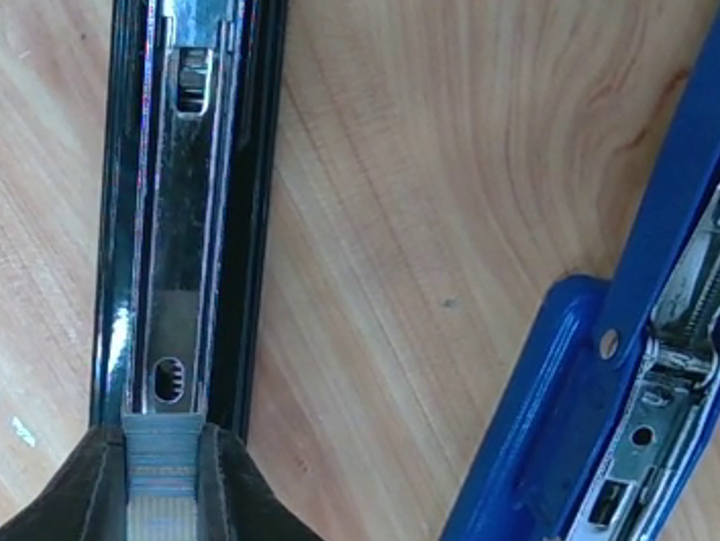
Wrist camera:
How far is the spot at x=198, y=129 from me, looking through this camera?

About 143 mm from the camera.

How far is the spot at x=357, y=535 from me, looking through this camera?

About 212 mm from the camera.

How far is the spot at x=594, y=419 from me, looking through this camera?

About 181 mm from the camera.

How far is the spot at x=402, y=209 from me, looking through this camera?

About 189 mm from the camera.

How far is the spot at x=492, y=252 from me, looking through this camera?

About 194 mm from the camera.

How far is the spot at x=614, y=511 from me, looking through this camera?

About 186 mm from the camera.

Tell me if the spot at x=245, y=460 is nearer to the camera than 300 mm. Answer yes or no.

yes

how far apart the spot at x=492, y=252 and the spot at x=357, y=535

It comes to 75 mm.

